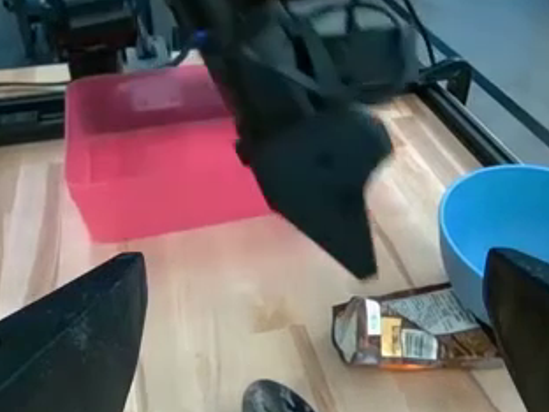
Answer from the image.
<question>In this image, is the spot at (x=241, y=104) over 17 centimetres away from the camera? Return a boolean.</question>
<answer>True</answer>
